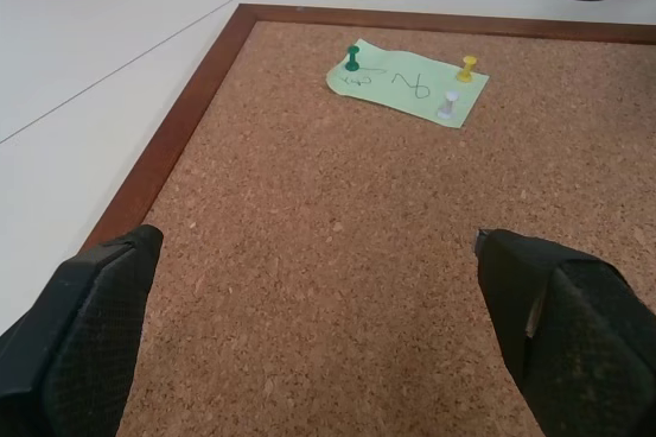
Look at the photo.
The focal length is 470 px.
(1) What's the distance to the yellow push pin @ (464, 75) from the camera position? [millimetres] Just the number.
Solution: 242
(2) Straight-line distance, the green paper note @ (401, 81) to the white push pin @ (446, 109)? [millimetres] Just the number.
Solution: 33
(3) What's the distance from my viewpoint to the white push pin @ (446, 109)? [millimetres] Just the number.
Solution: 223
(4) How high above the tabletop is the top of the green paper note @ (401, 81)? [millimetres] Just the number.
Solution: 17
